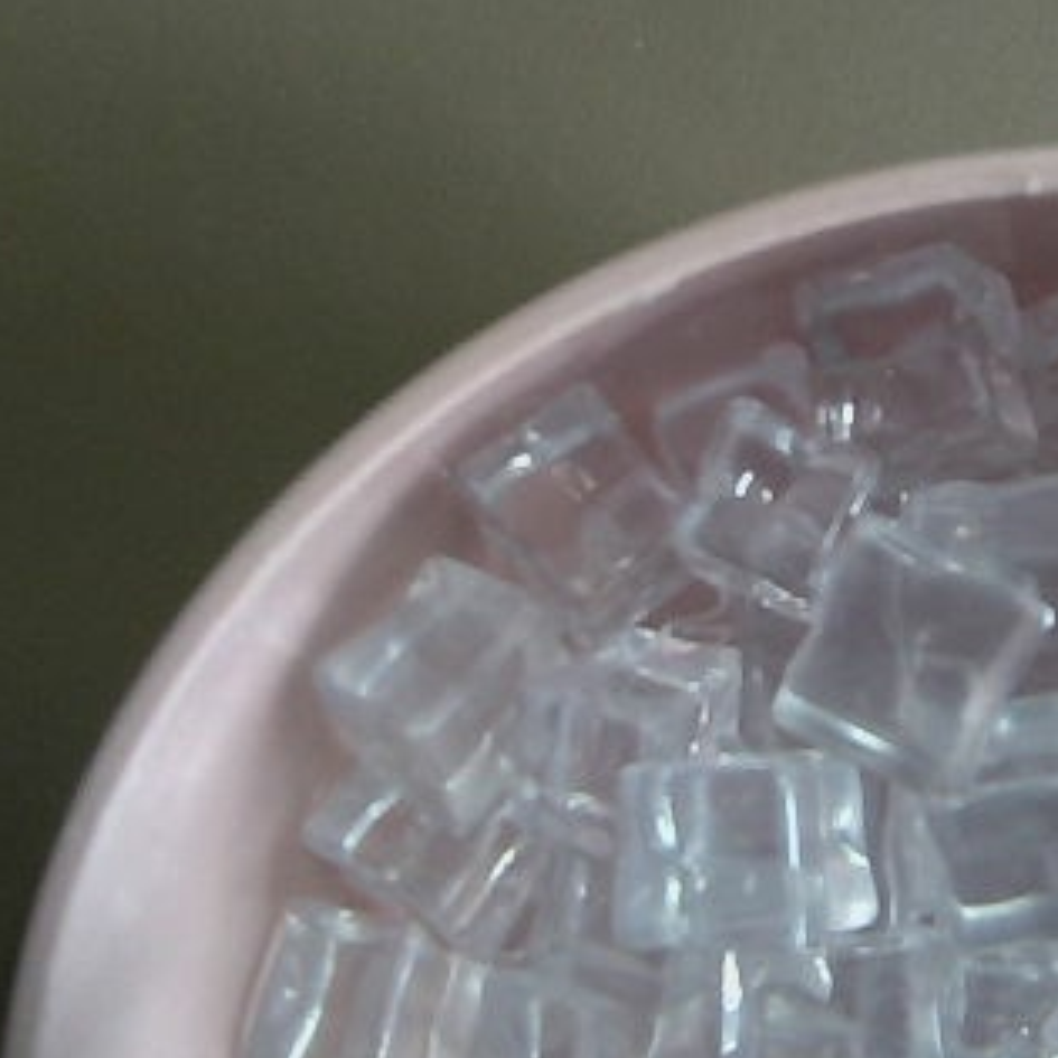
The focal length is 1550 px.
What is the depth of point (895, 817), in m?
0.180
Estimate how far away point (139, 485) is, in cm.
22.9
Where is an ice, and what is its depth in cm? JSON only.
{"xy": [921, 643], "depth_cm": 17.1}
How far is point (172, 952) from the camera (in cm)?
17.1
